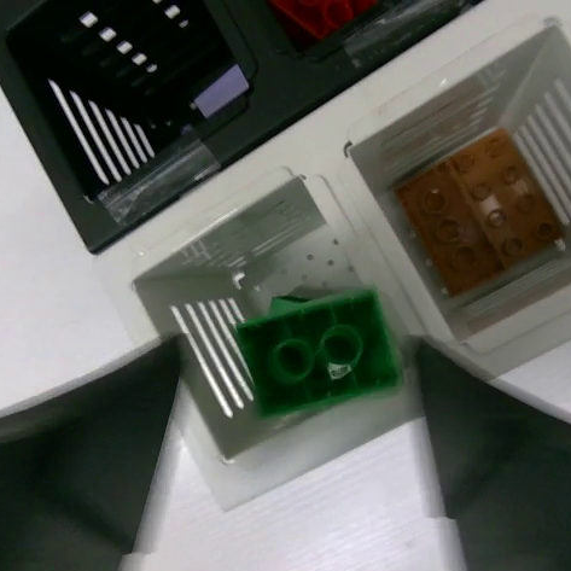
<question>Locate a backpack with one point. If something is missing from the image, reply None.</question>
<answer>None</answer>
<question>Find a white slatted plastic bin and give the pixel. If something is missing from the image, reply None.</question>
<answer>[203, 339]</answer>
